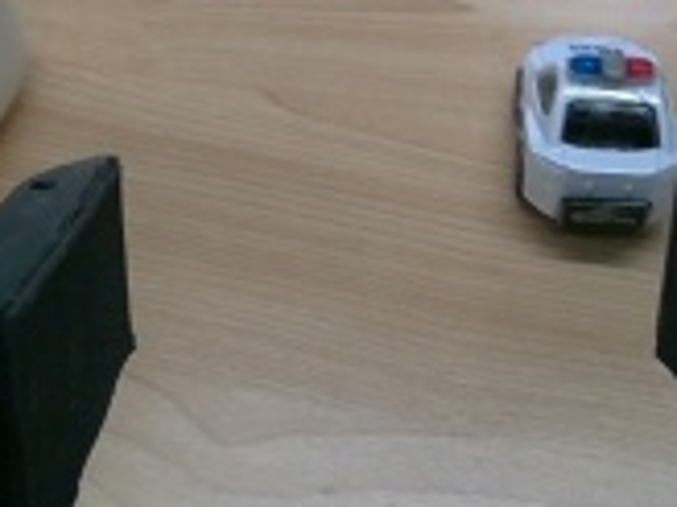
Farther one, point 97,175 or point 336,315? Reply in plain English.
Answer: That would be point 336,315.
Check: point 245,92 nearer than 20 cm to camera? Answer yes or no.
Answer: no
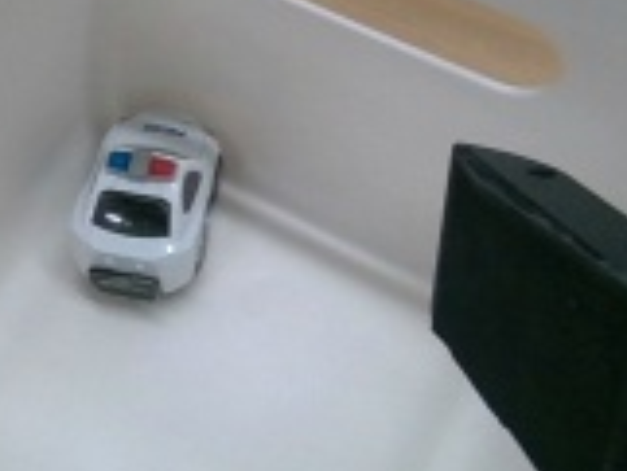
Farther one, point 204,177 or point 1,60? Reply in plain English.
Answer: That would be point 204,177.
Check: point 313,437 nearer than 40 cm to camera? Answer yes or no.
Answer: yes
